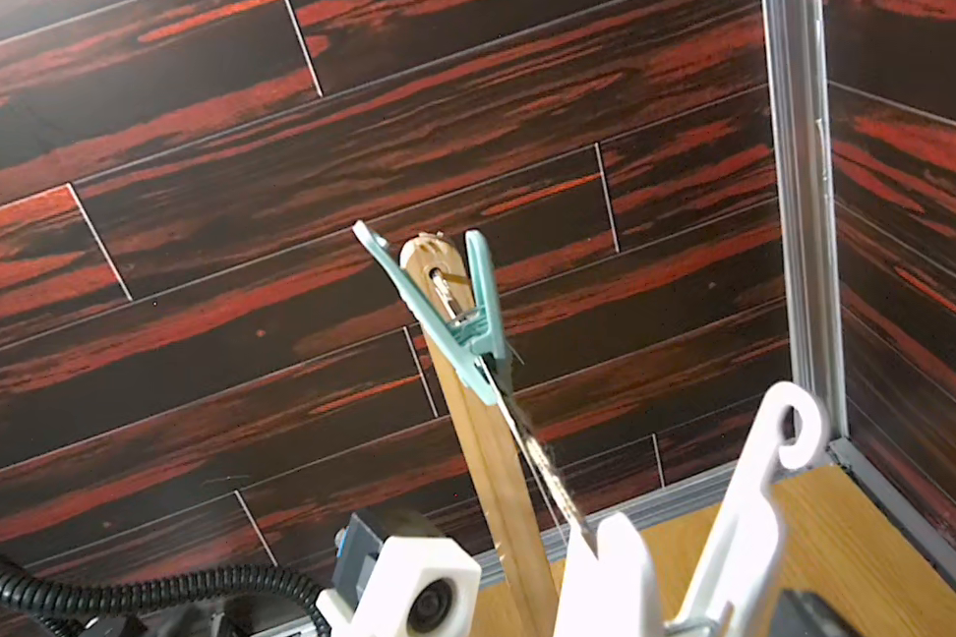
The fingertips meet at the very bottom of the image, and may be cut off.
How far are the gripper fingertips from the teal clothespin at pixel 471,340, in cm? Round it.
Around 15cm
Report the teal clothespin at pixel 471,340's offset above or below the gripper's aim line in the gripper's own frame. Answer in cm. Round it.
5cm down
